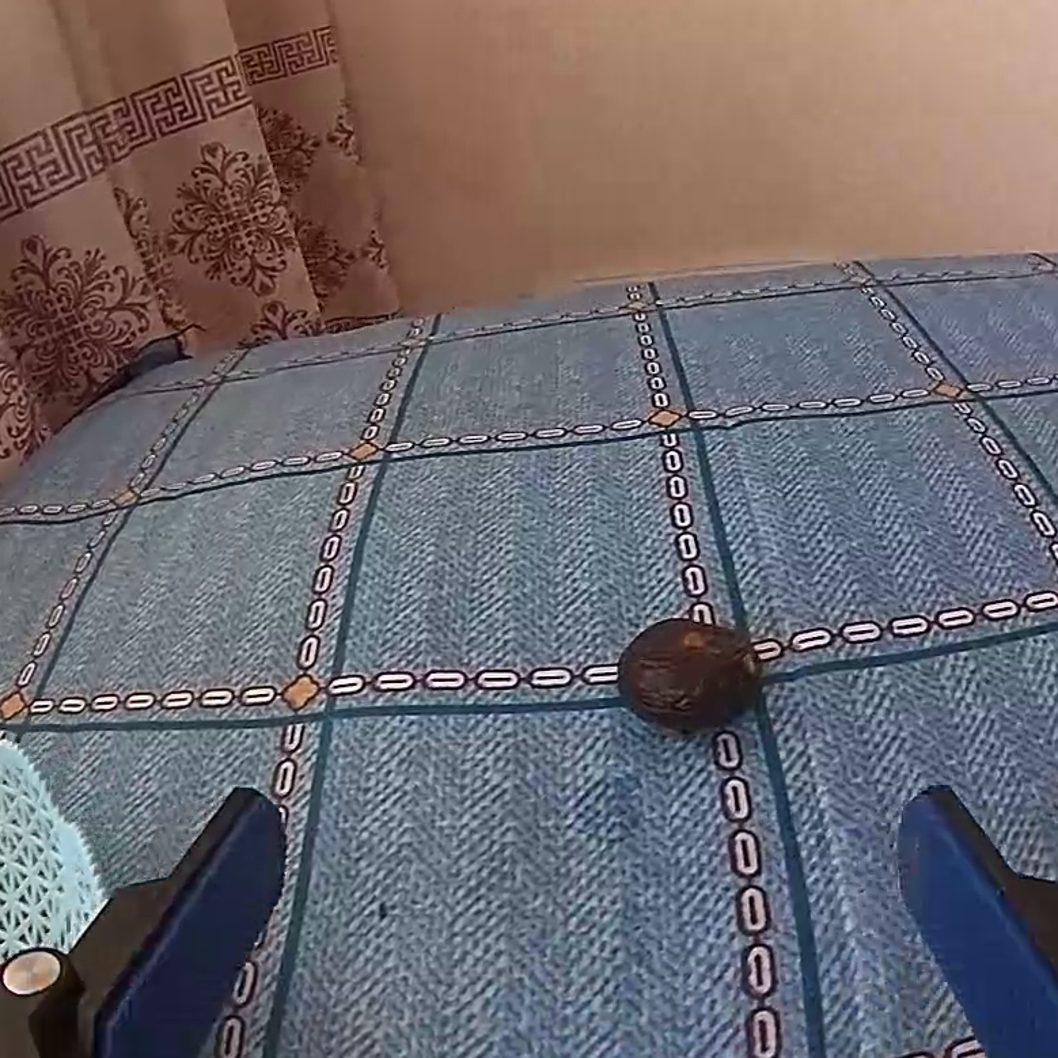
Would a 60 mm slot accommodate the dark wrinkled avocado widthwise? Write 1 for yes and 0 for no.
1

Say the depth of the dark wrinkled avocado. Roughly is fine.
~207 mm

